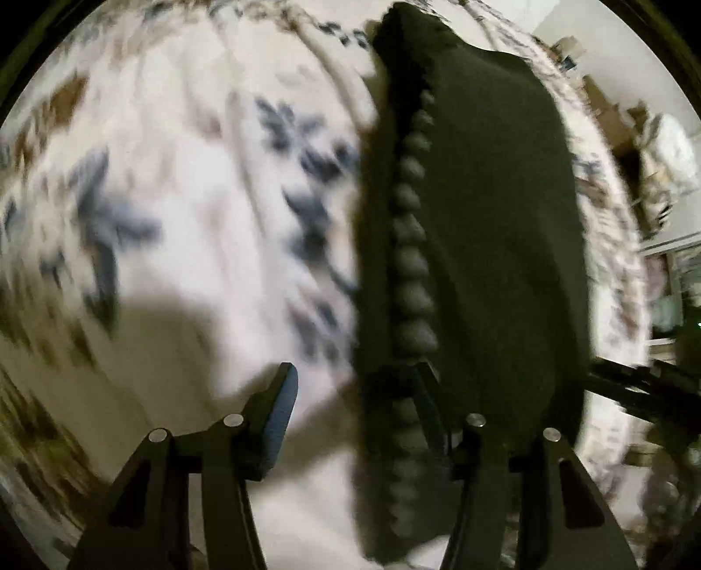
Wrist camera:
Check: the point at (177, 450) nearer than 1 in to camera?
nope
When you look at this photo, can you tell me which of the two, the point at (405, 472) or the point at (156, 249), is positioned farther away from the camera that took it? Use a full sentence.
Comparing how far the point at (405, 472) and the point at (156, 249) are from the camera, the farther is the point at (405, 472).
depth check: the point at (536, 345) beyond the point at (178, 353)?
yep
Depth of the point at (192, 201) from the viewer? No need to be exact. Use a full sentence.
The point at (192, 201) is at a depth of 4 in.
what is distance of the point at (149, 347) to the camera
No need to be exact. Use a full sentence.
The distance between the lens and the point at (149, 347) is 4 in.
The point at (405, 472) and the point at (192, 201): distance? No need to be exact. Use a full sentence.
The real-world distance between the point at (405, 472) and the point at (192, 201) is approximately 7 in.
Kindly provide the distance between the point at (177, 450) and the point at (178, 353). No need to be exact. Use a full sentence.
The point at (177, 450) and the point at (178, 353) sit about 2 in from each other.
